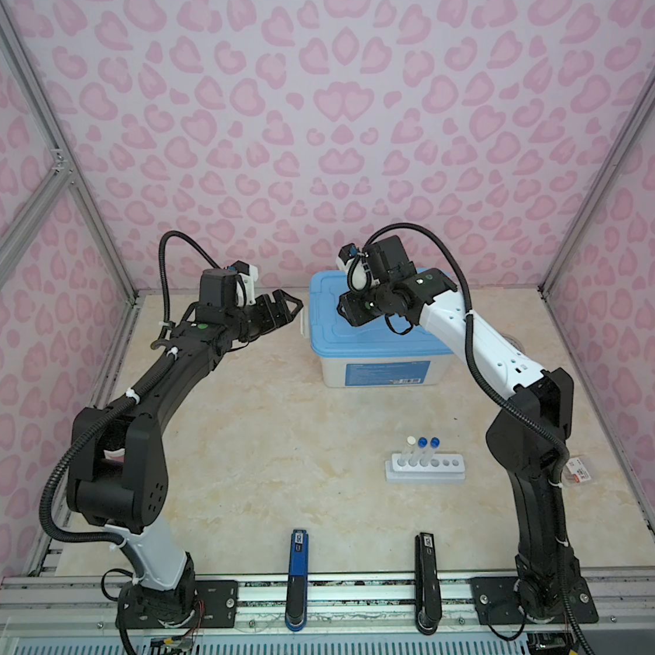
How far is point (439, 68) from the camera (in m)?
0.84
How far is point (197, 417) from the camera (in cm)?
98.5
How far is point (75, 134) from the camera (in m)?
0.93
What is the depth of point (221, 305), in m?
0.71
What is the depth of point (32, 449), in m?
0.87
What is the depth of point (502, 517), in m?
0.84
